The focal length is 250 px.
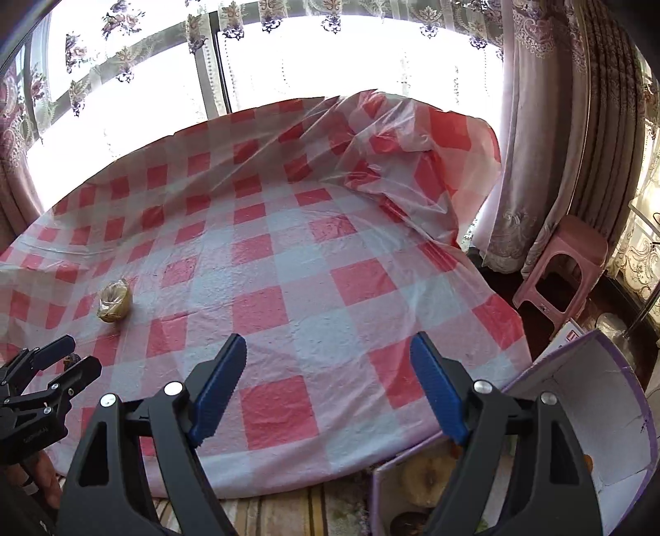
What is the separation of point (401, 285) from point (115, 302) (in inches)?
13.78

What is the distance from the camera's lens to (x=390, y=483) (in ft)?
0.394

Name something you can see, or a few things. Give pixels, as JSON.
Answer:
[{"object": "purple-edged box", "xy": [578, 392]}, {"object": "pink stool", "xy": [565, 264]}]

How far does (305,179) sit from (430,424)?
0.461m

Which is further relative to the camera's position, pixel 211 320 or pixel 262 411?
pixel 211 320

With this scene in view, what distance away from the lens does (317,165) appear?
46.1 centimetres

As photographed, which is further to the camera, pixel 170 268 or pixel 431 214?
pixel 170 268

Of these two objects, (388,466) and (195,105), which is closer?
(388,466)

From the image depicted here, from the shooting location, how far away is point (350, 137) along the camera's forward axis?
0.408 metres

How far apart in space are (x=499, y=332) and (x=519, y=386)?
58 mm

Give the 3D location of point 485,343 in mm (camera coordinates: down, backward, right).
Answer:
(65, -191, 140)

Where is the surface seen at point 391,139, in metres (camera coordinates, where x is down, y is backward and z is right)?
(-0.173, -0.296, 0.082)

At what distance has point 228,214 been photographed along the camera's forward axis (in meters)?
0.422

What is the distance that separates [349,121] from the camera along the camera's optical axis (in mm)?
401

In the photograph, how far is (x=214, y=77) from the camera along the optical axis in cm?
44.8

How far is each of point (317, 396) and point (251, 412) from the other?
0.055 meters

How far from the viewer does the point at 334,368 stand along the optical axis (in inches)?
7.72

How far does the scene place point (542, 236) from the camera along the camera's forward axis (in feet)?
2.457
